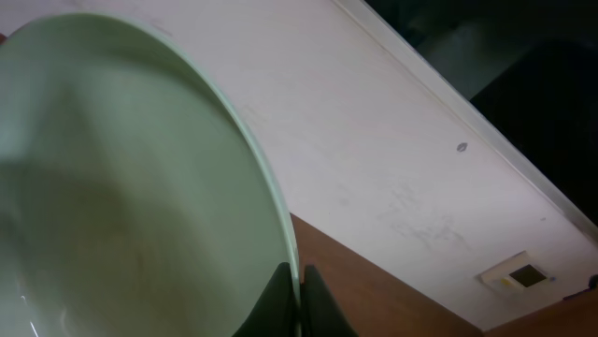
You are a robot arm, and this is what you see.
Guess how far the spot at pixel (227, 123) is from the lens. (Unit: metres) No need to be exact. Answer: 0.11 metres
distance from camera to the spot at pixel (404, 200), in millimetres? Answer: 627 millimetres
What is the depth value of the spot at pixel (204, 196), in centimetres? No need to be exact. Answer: 12 centimetres
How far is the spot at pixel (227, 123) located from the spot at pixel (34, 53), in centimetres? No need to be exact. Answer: 9 centimetres
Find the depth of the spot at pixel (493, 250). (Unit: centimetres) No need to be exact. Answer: 70 centimetres
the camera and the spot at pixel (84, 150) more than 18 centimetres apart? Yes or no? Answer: no
